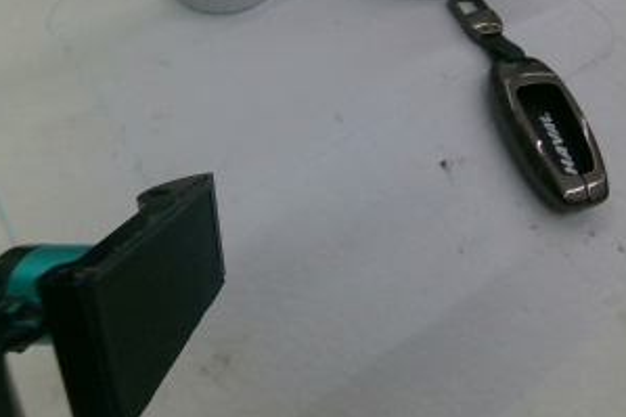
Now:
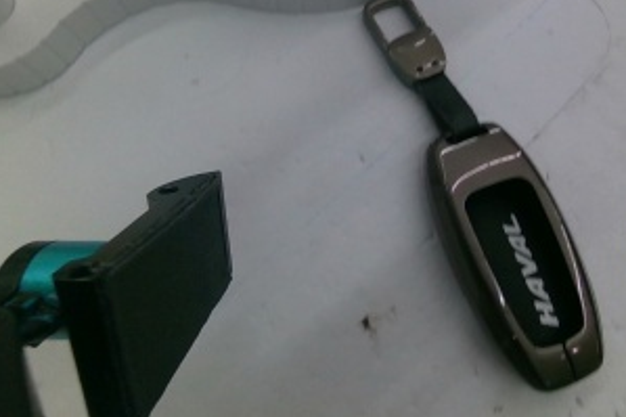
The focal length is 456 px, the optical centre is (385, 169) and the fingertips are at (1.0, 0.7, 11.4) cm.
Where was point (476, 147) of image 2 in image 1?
[523, 66]
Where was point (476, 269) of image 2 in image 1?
[521, 131]
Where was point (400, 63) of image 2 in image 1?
[473, 25]
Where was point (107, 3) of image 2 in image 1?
out of view
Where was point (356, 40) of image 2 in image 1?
[442, 16]
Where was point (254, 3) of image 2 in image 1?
out of view
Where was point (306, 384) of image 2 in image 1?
[402, 192]
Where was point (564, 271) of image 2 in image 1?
[581, 139]
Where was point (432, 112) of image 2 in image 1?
[492, 54]
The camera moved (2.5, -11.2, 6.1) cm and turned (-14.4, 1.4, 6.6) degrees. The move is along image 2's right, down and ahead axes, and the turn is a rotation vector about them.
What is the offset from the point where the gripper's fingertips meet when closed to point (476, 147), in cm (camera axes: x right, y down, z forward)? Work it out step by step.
Same point in image 1: (523, 66)
Lens distortion: small
Corrected for the turn = (523, 66) rotated by (14.4, -1.4, -6.6) degrees = (503, -80)
Disparity in y = -80 - 147 = -227 px
Pixels from centre = -80 - 169 = -249 px
Depth = (focal length * move down - pixels from centre * move ahead) / disparity = (456 * (-11.2) - (-249) * 6.1) / (-227) = (-5107.2 - (-1518.9)) / (-227) = -3588.3 / (-227) = 15.8 cm
Right of the camera = (x - centre x) * depth / focal length = (476 - 385) * 15.8 / 456 = 3.2 cm
Down from the camera = (y - centre y) * depth / focal length = (147 - 169) * 15.8 / 456 = -0.8 cm
From the fingertips = (right, down, depth) - fingertips = (3.2, -0.8, 15.8) - (1.0, 0.7, 11.4) = (2.2, -1.5, 4.4) cm
Between the fingers? no
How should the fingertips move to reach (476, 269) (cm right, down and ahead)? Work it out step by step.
Same point in image 1: (521, 131)
Lens distortion: small
Corrected for the turn = (521, 131) rotated by (14.4, -1.4, -6.6) degrees = (504, -5)
Disparity in y = -5 - 269 = -274 px
Pixels from centre = -5 - 169 = -174 px
Depth = (focal length * move down - pixels from centre * move ahead) / disparity = (456 * (-11.2) - (-174) * 6.1) / (-274) = (-5107.2 - (-1061.4)) / (-274) = -4045.8 / (-274) = 14.8 cm
Right of the camera = (x - centre x) * depth / focal length = (476 - 385) * 14.8 / 456 = 3.0 cm
Down from the camera = (y - centre y) * depth / focal length = (269 - 169) * 14.8 / 456 = 3.2 cm
From the fingertips = (right, down, depth) - fingertips = (3.0, 3.2, 14.8) - (1.0, 0.7, 11.4) = (2.0, 2.5, 3.4) cm
Between the fingers? no
